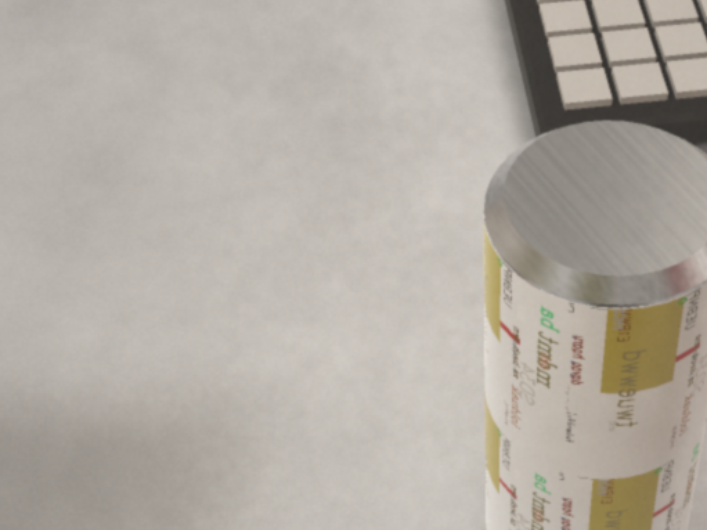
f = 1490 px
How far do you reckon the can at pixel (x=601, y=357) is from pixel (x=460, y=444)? approximately 0.131 metres
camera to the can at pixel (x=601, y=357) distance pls approximately 0.302 metres
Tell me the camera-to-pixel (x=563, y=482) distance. approximately 0.338 metres
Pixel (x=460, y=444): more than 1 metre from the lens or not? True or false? false
